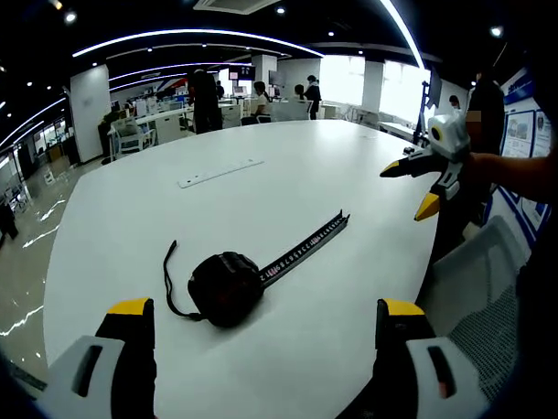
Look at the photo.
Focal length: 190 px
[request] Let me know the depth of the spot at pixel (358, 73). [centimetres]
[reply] 439.0 cm, roughly.
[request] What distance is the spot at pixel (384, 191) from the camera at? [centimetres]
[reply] Its depth is about 53.5 cm.
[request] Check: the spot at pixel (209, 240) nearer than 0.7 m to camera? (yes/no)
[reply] yes
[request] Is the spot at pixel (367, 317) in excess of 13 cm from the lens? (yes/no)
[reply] yes
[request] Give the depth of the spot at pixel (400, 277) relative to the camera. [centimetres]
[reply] The depth is 27.4 cm.
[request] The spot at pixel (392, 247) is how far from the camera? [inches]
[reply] The depth is 13.2 in.
